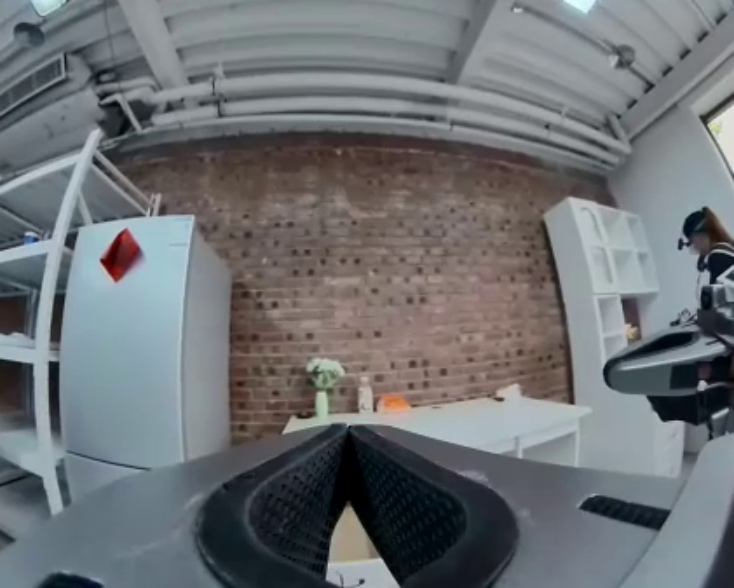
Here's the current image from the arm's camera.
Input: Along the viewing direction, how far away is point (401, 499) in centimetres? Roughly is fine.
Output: It's roughly 7 centimetres from the lens.
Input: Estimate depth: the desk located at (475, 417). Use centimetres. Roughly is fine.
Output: The camera is 105 centimetres from the desk located at (475, 417).
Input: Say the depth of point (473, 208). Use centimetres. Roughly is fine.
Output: Roughly 167 centimetres from the viewpoint.
